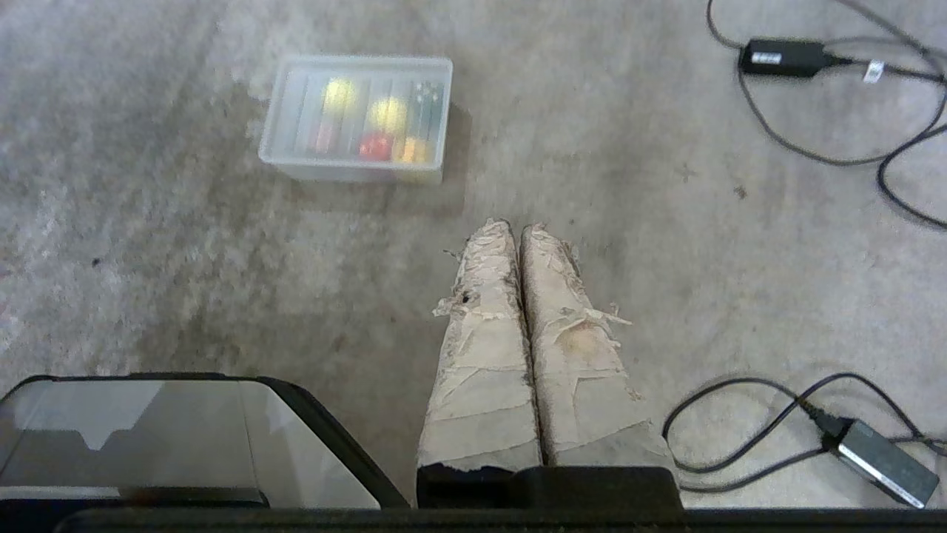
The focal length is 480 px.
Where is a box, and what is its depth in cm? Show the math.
Location: (356, 115)
Edges: (267, 116), (446, 121)
Size in pixels = √((446 - 267)² + (121 - 116)²) = 179 px
Real size ≈ 27.1 cm
Distance from the camera = focal length × real size / size in pixels = 480 × 27.1 / 179 = 72.7 cm
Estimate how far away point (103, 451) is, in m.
0.415
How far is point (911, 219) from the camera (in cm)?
68.4
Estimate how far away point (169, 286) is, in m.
0.721
